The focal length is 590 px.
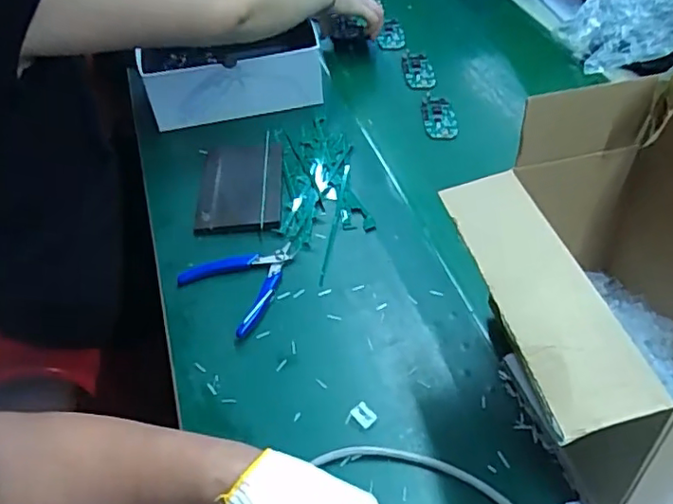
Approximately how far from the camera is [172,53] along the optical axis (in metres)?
0.720

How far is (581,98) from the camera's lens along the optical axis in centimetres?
45.1

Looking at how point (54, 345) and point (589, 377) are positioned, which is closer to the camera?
point (589, 377)

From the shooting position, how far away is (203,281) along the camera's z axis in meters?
0.619

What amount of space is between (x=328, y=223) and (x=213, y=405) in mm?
246

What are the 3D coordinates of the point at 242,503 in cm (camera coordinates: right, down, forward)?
(-5.8, 15.5, 36.3)

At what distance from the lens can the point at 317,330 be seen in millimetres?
579

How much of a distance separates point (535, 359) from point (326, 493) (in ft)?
0.515

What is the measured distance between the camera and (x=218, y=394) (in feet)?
1.764

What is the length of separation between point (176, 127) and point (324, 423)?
48.4cm

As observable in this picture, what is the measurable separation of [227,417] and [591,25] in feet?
2.628

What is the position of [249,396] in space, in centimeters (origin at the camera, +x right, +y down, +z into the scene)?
(-7.9, 13.2, 53.7)

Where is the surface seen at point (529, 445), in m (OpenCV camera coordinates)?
(0.163, 0.163, 0.496)

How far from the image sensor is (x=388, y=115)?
2.763 ft

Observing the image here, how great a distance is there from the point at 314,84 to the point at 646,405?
2.000 ft

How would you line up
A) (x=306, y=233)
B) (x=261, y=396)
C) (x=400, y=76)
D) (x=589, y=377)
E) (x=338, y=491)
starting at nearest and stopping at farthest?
(x=589, y=377) → (x=338, y=491) → (x=261, y=396) → (x=306, y=233) → (x=400, y=76)

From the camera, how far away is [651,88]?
0.452 meters

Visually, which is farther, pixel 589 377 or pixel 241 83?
pixel 241 83

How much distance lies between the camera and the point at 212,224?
668 mm

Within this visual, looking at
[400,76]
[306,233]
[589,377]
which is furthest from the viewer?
[400,76]

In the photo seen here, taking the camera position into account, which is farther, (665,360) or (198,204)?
(198,204)

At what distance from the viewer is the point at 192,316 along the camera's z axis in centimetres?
58.4

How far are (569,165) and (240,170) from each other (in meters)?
0.415
